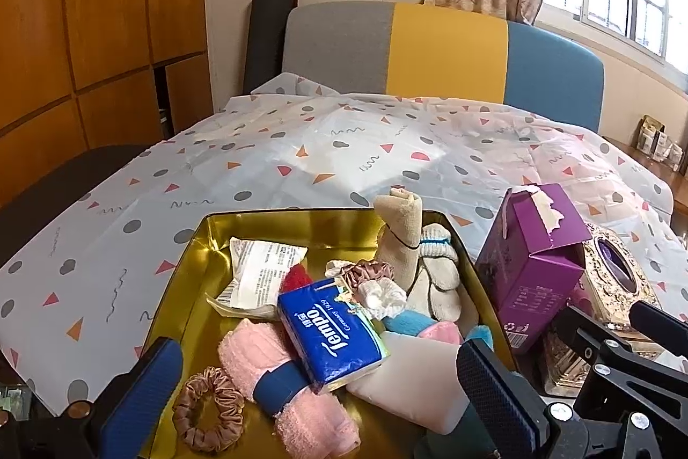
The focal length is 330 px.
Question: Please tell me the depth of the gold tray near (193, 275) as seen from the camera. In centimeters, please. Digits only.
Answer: 32.6

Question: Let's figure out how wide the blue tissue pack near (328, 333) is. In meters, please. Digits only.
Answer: 0.054

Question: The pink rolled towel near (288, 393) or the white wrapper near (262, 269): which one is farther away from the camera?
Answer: white wrapper

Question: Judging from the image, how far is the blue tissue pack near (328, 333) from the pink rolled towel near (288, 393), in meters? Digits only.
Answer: 0.051

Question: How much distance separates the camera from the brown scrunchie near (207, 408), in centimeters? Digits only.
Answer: 23.1

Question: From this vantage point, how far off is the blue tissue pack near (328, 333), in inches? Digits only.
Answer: 8.4

